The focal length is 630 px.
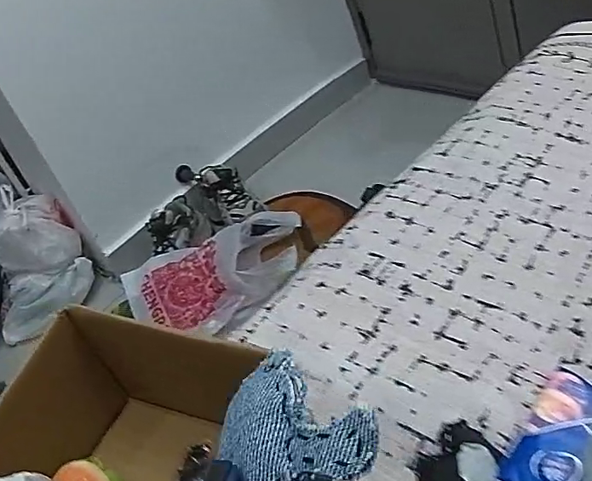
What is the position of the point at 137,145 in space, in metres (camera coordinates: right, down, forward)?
(-0.351, -0.219, 1.388)

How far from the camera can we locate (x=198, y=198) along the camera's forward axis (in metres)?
1.38

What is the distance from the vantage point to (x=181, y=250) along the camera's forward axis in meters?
1.26

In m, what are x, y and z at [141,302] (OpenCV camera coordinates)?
(-0.300, 0.118, 1.210)

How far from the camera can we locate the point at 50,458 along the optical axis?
0.36 meters

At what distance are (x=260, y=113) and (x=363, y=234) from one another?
1.15 metres

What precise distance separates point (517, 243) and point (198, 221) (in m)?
1.00

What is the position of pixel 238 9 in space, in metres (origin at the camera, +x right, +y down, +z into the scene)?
(-0.132, -0.560, 1.463)

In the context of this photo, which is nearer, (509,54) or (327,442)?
(327,442)

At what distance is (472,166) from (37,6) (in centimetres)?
100.1

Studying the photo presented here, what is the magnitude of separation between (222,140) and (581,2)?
0.89 metres

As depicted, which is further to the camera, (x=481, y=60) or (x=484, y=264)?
(x=481, y=60)

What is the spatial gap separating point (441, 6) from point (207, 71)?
59.2cm

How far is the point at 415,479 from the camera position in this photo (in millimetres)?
330

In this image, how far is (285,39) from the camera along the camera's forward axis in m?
1.58

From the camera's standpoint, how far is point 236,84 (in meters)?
1.52

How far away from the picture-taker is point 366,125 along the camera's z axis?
1.62m

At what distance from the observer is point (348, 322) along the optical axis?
0.43 m

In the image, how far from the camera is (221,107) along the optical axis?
1510mm

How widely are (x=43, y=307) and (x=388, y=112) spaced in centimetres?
98.7

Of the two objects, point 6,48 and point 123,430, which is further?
point 6,48

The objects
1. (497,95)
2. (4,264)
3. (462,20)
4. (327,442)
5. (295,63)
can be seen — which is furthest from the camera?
(295,63)

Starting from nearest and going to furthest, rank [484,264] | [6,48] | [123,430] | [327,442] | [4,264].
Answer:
[327,442], [123,430], [484,264], [6,48], [4,264]
